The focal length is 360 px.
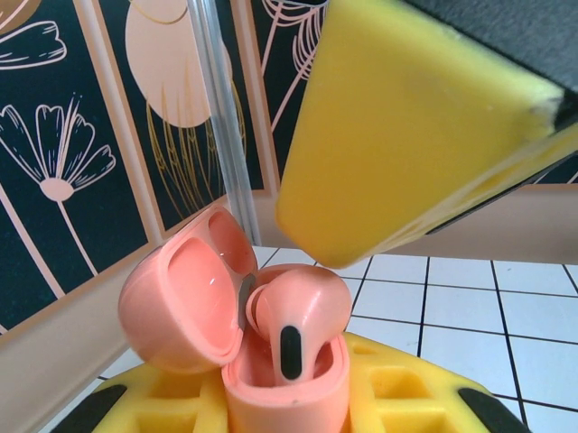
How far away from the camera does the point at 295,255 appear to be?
0.723 m

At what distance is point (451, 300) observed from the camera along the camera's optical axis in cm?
52.0

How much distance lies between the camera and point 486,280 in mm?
554

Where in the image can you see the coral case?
(287, 413)

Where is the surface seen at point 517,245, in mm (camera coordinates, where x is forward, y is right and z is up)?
(647, 420, -50)

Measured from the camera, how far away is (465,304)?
1.671ft

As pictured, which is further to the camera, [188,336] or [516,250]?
[516,250]

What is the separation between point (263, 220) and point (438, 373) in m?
0.788

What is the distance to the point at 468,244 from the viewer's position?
681mm

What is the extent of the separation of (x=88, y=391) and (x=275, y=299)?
0.507 metres

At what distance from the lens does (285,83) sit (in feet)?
2.311

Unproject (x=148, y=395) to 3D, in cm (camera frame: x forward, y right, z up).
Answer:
(6.1, -2.4, -3.1)

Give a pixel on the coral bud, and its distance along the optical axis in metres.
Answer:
(298, 319), 0.059 metres

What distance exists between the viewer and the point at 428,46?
45 millimetres

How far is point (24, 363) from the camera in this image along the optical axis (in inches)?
16.86

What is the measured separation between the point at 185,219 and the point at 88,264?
215mm

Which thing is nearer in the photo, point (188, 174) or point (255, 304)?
point (255, 304)

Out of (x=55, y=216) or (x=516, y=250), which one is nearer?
(x=55, y=216)

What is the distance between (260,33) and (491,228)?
0.571 metres
